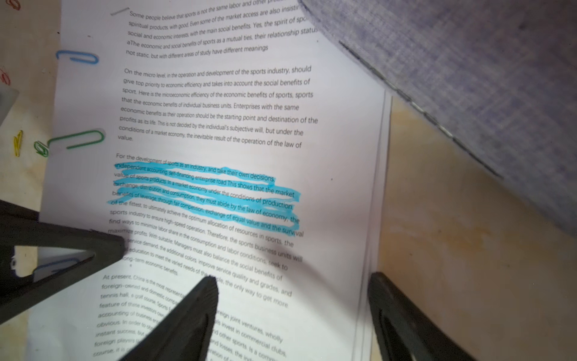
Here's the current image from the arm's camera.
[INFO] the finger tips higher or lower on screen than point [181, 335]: higher
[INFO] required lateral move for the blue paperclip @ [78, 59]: left
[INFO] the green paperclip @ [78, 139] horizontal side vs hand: left
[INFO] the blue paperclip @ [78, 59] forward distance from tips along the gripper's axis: 13 centimetres
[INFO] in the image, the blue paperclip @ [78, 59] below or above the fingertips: above
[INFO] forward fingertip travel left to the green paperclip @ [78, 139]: 10 centimetres
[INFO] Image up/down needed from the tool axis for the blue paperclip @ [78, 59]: up
